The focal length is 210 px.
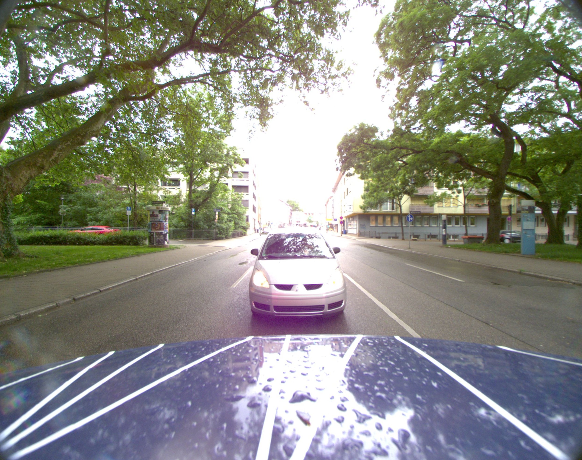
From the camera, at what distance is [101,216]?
23.7 metres

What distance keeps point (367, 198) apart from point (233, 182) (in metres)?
29.6

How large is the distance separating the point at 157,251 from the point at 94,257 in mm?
3371

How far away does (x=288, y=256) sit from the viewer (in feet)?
19.9

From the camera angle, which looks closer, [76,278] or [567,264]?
[76,278]

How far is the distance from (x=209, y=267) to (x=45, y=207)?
30094 mm

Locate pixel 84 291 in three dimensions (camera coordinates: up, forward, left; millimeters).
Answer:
(-1596, 5449, 5381)

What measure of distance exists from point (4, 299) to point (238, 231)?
86.0 ft

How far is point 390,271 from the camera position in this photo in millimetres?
7832

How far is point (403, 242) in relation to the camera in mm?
22643

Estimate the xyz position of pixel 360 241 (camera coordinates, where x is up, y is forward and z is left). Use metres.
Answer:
(-1.33, 23.88, -7.82)

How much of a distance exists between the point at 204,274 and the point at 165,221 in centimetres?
857

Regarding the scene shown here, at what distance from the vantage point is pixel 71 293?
535 cm

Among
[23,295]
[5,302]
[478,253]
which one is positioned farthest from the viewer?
[478,253]

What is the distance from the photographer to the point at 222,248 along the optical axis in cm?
1627

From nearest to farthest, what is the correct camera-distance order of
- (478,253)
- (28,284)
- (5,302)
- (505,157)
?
(5,302) < (28,284) < (478,253) < (505,157)

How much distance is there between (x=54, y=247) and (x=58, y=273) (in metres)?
10.3

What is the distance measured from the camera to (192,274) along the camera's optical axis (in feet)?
25.6

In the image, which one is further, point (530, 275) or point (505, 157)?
point (505, 157)

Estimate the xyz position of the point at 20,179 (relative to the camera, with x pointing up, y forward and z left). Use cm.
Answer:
(182, 754, 978)

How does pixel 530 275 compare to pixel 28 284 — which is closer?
pixel 28 284

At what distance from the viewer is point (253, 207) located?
50768 millimetres

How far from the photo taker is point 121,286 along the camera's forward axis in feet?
20.1
